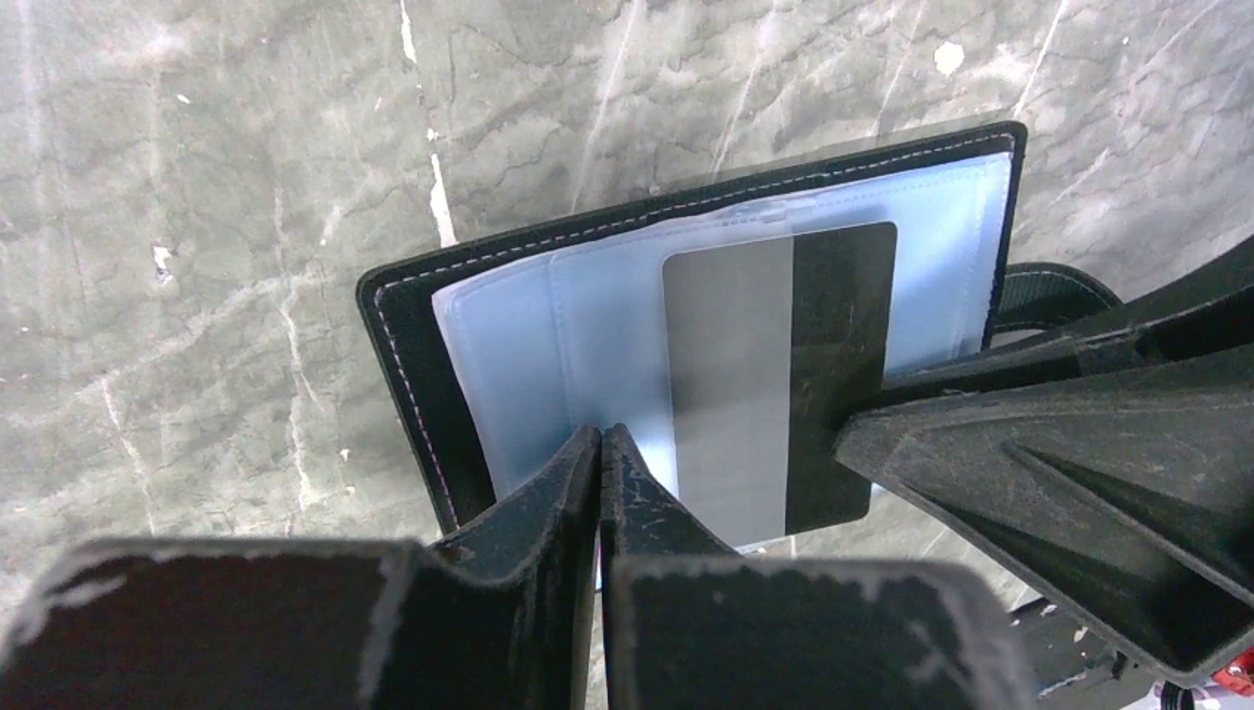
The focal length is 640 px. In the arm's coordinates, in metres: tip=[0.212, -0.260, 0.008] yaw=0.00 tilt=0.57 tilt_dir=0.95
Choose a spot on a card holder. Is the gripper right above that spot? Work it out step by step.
Card holder: pixel (933, 185)
Where the gripper would land: (591, 421)
Gap right in the picture ≈ 0.080 m
Gap up in the picture ≈ 0.054 m
Picture right, in the arm's axes = (cos(yaw), sin(yaw)) = (cos(0.00), sin(0.00)) = (1.000, 0.000)
Picture up, in the arm's axes = (-sin(yaw), cos(yaw)) = (0.000, 1.000)
Move = gap right × picture right + gap up × picture up = 0.080 × (1.000, 0.000) + 0.054 × (0.000, 1.000) = (0.080, 0.054) m
Target = tip + move = (0.212, -0.260) + (0.080, 0.054) = (0.292, -0.206) m
Length of the move = √(0.080² + 0.054²) = 0.097 m
Lined up (within 0.02 m)? 0.097 ≥ 0.02, so no
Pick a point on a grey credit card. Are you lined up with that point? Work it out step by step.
Grey credit card: pixel (777, 303)
Where the gripper would land: (591, 421)
Gap right in the picture ≈ 0.041 m
Gap up in the picture ≈ 0.029 m
Picture right, in the arm's axes = (cos(yaw), sin(yaw)) = (cos(0.00), sin(0.00)) = (1.000, 0.000)
Picture up, in the arm's axes = (-sin(yaw), cos(yaw)) = (0.000, 1.000)
Move = gap right × picture right + gap up × picture up = 0.041 × (1.000, 0.000) + 0.029 × (0.000, 1.000) = (0.041, 0.029) m
Target = tip + move = (0.212, -0.260) + (0.041, 0.029) = (0.253, -0.231) m
Length of the move = √(0.041² + 0.029²) = 0.050 m
Lined up (within 0.02 m)? 0.050 ≥ 0.02, so no
